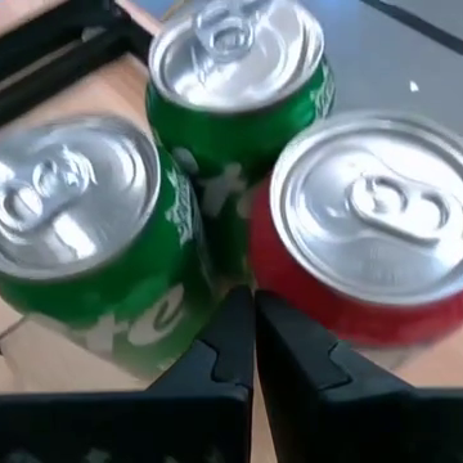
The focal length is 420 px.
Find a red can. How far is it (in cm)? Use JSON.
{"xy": [378, 220], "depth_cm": 9.8}
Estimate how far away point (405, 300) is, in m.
0.091
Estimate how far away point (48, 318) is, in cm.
11.0
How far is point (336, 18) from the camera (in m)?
1.710
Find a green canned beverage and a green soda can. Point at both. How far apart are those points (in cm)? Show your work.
Green canned beverage: at (79, 216), depth ≈ 10.3 cm
Green soda can: at (242, 84), depth ≈ 12.1 cm
Difference in the image plane ≈ 5.7 cm
Depth difference = 12.1 - 10.3 = 1.8 cm
Distance = √(difference in the image plane² + depth difference²) = √(5.7² + 1.8²) = 6.0 cm
